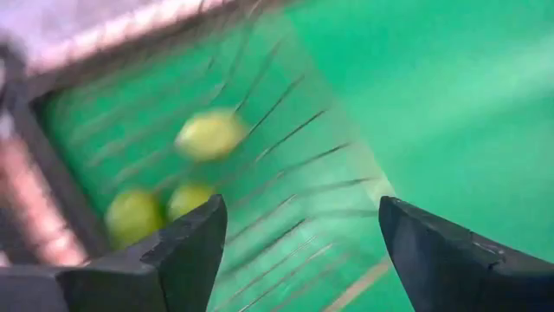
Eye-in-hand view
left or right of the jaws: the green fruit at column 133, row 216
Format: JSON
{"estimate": "left"}
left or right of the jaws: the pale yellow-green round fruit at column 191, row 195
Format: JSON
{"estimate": "left"}
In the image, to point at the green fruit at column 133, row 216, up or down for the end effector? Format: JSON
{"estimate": "down"}
